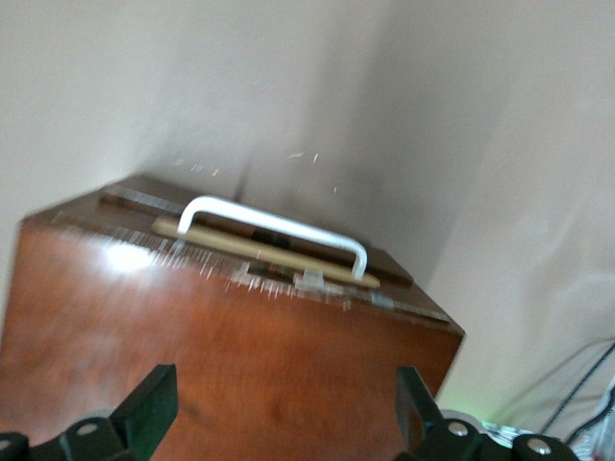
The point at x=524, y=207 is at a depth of 51.7 centimetres.
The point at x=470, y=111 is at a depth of 47.1 centimetres.
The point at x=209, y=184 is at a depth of 44.6 centimetres.
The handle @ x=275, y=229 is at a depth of 32.0 centimetres.
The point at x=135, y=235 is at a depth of 26.9 centimetres.
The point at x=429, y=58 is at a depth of 44.6 centimetres.
